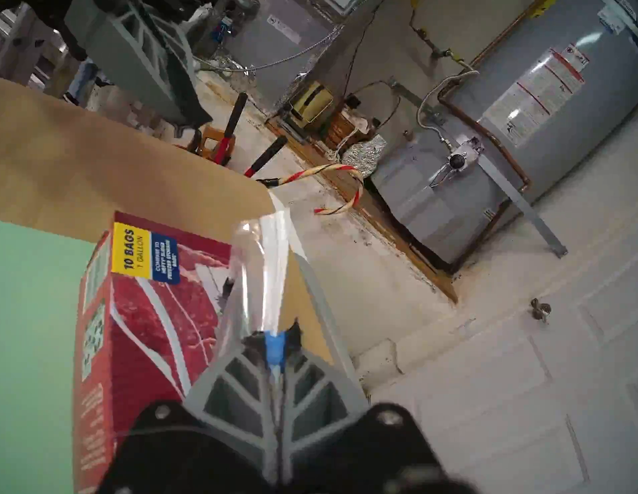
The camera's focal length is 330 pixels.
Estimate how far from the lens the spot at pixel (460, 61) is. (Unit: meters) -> 1.279 m.
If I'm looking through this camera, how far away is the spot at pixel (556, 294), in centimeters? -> 115.7 cm.
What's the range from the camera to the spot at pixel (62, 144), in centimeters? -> 21.1 cm.
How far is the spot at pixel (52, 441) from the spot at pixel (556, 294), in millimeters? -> 1441 mm.
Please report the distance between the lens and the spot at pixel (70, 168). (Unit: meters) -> 0.205 m.
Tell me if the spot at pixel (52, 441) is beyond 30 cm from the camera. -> No.
